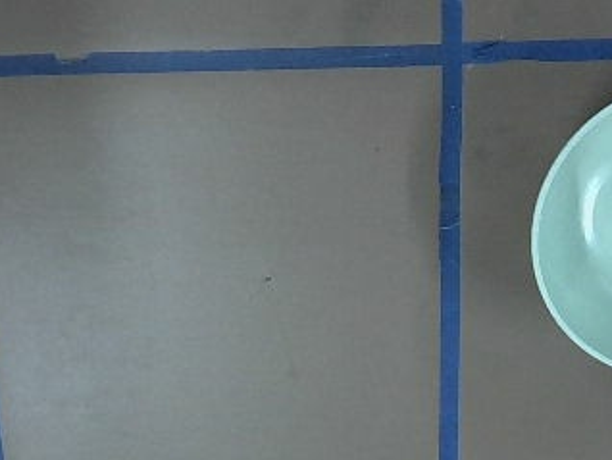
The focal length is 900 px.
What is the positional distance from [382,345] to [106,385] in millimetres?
148

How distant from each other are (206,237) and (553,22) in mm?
199

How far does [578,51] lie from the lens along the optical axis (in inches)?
16.78

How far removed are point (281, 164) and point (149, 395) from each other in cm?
14.3

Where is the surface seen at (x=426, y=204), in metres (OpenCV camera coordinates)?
(0.060, -0.013, 0.447)

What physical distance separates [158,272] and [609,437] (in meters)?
0.253

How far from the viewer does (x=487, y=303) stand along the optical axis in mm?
455

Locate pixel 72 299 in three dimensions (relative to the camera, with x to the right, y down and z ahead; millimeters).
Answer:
(-120, 36, 469)

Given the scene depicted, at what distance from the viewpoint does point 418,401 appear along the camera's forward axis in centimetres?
46.8

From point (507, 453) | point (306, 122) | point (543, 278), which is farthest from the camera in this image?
point (507, 453)

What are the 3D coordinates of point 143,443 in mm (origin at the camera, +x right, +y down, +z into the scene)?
(-88, 115, 484)

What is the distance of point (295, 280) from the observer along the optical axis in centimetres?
45.9

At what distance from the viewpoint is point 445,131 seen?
439 mm

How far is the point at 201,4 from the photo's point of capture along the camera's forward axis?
434mm

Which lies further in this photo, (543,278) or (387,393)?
(387,393)

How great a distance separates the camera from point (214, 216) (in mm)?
455

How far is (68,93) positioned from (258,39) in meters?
0.097

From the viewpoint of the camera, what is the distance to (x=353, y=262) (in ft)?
1.493

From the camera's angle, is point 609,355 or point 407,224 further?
point 407,224

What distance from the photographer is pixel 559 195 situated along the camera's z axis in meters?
0.423

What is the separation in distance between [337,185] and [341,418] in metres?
0.125

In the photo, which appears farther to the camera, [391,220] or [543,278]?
[391,220]

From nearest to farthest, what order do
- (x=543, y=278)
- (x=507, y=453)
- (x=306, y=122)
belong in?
1. (x=543, y=278)
2. (x=306, y=122)
3. (x=507, y=453)
